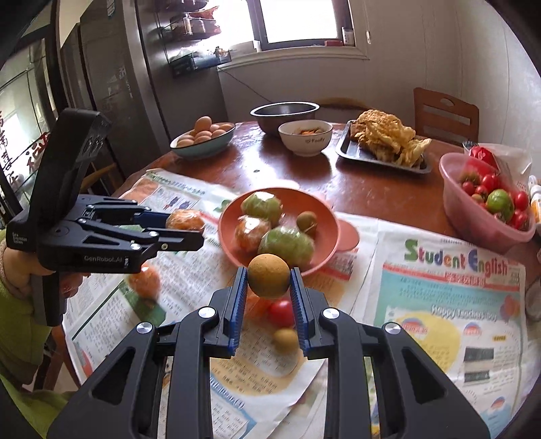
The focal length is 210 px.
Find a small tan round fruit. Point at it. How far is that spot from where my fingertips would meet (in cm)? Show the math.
Where the fingertips would meet: pixel (269, 280), depth ≈ 12.9 cm
Small tan round fruit: pixel (268, 275), depth ≈ 11.2 cm
Forward = object depth - fingertip depth = 11.2 - 12.9 = -1.7 cm
Right of the fingertips ≈ -0.1 cm
Down from the fingertips ≈ -0.7 cm
Total distance = √(forward² + right² + down²) = √((-1.7)² + (-0.1)² + (-0.7)²) = 1.8 cm
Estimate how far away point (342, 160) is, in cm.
38.9
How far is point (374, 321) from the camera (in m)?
0.161
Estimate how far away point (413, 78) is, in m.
0.732
